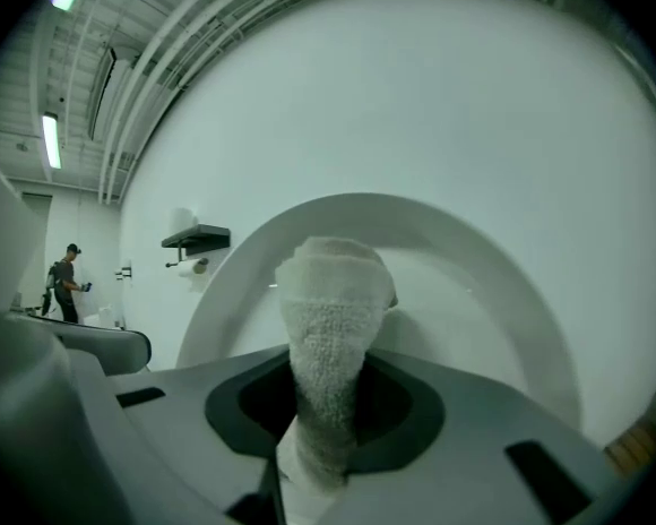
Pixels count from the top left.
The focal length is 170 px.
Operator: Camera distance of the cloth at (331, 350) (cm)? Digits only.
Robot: 6.5
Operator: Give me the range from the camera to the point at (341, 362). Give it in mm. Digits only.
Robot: 64
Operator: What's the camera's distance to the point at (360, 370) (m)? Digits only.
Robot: 0.069
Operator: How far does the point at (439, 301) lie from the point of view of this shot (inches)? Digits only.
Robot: 4.8
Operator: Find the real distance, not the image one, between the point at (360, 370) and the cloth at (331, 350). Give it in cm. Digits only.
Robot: 1.9
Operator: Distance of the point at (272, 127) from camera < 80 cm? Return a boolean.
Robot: true
